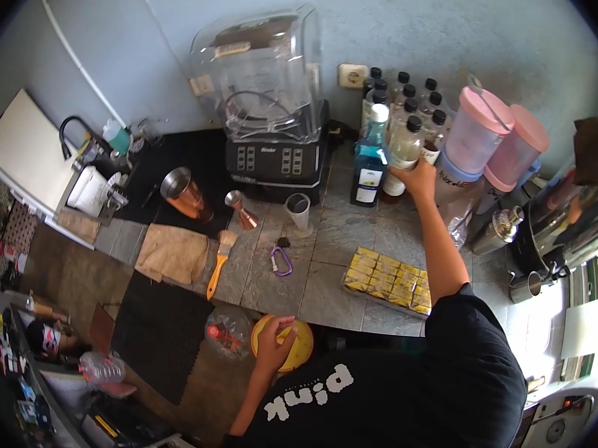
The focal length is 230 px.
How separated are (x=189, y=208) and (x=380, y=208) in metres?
0.511

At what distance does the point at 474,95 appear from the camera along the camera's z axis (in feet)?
0.974

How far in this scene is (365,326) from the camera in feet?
1.557

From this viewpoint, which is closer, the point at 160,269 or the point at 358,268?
the point at 358,268

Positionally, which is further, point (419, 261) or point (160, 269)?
point (160, 269)

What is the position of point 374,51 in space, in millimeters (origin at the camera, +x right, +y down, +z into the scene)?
(195, -447, 444)

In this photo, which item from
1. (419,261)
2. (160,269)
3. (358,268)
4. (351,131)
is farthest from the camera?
(351,131)

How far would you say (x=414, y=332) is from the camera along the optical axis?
17.80 inches

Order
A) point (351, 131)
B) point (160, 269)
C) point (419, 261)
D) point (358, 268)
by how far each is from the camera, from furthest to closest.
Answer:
point (351, 131)
point (160, 269)
point (419, 261)
point (358, 268)

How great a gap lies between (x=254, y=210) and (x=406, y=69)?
1.897 feet

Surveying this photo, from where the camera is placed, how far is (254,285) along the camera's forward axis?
0.547 meters

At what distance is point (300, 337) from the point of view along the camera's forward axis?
3.125 ft

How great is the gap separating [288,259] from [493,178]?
58.2 centimetres

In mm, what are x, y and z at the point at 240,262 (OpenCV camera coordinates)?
(-151, 100, 576)

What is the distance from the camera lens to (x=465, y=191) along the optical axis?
451 mm

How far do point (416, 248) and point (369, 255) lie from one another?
0.165 m

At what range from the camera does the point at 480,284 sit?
18.27 inches

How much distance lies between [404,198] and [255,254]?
1.444 ft

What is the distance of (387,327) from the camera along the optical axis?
1.528 ft

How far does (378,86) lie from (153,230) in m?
0.768

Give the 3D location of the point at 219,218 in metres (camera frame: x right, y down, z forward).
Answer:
(-0.378, -0.029, 1.052)

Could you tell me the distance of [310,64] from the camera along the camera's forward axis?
1.126ft

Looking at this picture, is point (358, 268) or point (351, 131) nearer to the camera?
point (358, 268)
